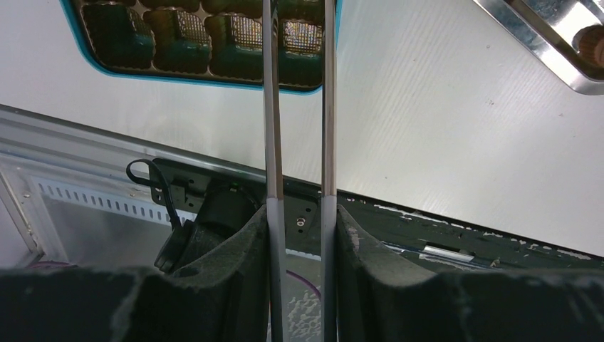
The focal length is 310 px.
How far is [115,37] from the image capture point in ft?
0.753

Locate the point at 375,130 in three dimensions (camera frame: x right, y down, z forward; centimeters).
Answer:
(6.7, -4.1, 30.6)

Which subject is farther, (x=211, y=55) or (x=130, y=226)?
(x=130, y=226)

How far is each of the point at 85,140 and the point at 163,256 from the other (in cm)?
19.1

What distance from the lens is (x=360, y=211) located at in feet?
1.227

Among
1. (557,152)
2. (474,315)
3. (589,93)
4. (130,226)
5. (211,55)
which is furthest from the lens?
(130,226)

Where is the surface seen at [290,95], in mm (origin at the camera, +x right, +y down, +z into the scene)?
(-16, -73, 291)

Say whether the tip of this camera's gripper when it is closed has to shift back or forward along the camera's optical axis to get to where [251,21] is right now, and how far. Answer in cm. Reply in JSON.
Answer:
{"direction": "forward", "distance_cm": 7.1}

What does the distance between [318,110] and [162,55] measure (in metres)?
0.140

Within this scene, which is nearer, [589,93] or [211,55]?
[211,55]

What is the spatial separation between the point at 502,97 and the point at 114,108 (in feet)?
1.237

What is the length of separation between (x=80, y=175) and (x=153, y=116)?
150 mm

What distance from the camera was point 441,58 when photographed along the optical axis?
25.7 centimetres

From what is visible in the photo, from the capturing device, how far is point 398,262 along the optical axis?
8.1cm

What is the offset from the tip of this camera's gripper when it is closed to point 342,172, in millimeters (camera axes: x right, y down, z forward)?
(42, -18, 193)

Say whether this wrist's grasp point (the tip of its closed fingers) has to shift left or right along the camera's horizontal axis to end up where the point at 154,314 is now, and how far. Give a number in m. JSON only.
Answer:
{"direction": "left", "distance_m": 0.018}

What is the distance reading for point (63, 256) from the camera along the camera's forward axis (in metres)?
0.495

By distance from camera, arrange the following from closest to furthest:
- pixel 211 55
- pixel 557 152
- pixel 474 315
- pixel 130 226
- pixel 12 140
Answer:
pixel 474 315 → pixel 211 55 → pixel 557 152 → pixel 12 140 → pixel 130 226

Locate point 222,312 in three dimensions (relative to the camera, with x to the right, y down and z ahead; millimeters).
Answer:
(-17, 28, 61)

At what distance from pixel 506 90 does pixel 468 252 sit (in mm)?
227

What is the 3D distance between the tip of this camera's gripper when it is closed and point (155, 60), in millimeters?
173

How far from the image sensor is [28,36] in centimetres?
27.8

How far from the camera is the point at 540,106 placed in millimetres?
275

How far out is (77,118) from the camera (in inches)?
12.89

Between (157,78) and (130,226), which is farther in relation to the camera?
(130,226)

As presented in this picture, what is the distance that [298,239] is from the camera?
1.329 feet

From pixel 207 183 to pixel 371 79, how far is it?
0.215m
